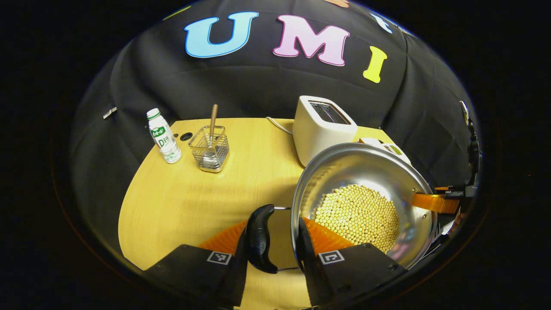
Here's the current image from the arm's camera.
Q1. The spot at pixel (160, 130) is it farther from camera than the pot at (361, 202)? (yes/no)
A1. Yes

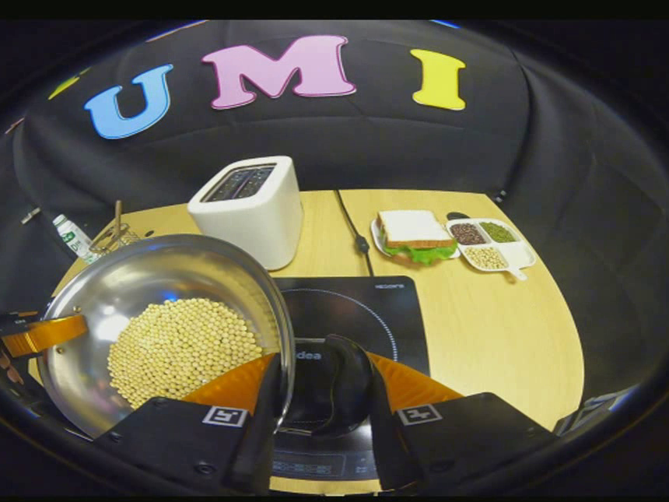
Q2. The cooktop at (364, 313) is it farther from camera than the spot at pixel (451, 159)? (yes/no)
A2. No

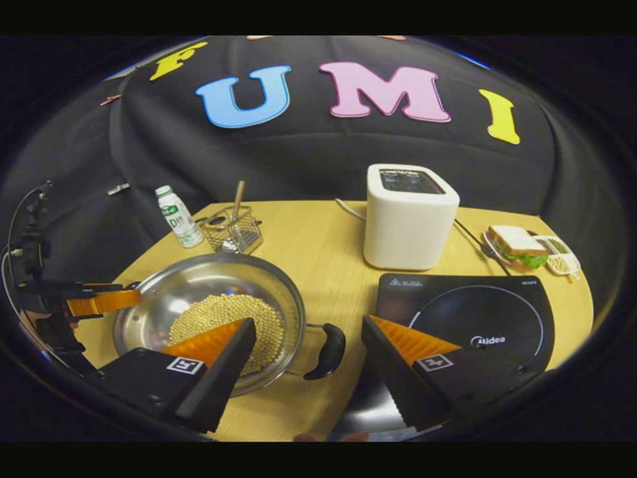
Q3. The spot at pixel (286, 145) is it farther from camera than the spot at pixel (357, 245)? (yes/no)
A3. Yes

